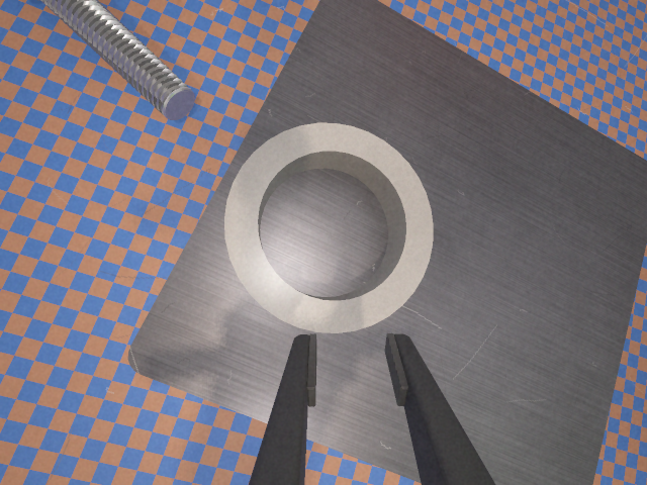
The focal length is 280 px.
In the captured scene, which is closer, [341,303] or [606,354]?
[341,303]

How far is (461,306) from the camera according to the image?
0.573 ft

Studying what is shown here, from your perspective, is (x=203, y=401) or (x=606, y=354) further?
(x=606, y=354)

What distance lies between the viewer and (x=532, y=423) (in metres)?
0.174

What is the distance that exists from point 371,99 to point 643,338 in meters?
0.249

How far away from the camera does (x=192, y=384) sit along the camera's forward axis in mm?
144

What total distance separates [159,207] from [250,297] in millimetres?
68

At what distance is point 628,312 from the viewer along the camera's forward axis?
0.196 m

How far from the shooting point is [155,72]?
0.444ft

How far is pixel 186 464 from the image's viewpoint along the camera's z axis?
140 millimetres

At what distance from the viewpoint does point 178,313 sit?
146 millimetres

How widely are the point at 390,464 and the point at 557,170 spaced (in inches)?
8.66

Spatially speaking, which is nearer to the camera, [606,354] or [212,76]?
[212,76]

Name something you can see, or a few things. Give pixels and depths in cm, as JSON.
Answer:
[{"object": "bolt", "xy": [125, 55], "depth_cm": 13.5}]

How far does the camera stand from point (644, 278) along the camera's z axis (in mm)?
204

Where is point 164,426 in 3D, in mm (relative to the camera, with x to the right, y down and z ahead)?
(-79, 91, 140)

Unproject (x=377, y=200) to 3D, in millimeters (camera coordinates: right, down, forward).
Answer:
(33, -26, 173)

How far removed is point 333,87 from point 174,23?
0.098 metres
